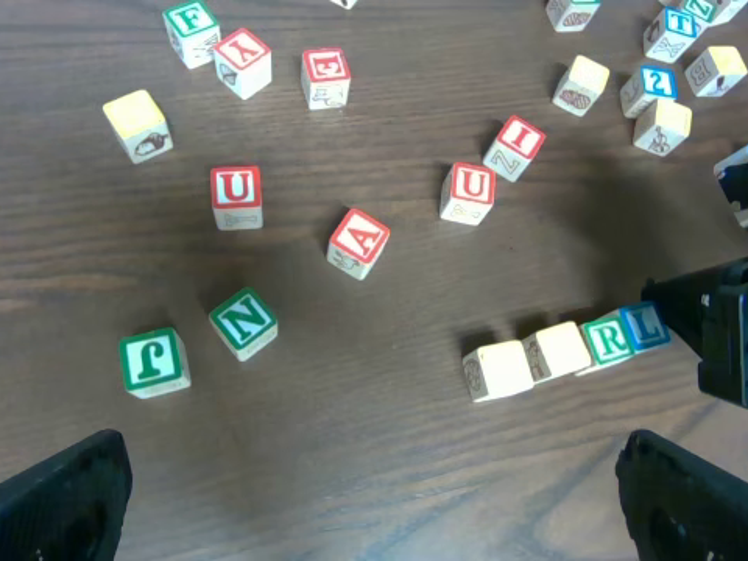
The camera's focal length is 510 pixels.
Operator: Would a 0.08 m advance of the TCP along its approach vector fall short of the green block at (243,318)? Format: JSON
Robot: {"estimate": true}
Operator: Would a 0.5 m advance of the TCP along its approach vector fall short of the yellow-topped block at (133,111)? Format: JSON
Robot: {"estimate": false}
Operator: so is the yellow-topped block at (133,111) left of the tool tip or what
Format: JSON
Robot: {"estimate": true}
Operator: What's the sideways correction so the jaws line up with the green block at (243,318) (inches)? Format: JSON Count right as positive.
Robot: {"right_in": -2.8}
